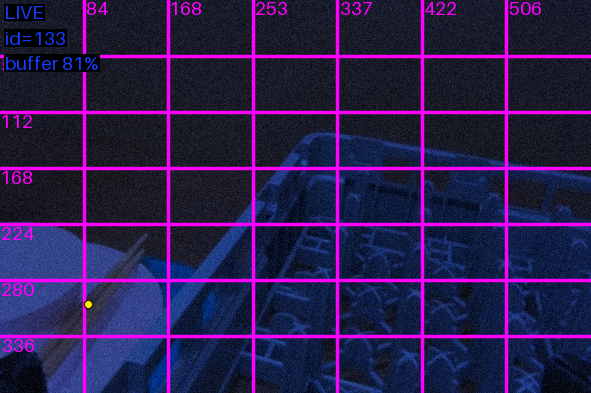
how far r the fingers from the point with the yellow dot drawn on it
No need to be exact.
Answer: roughly 28cm
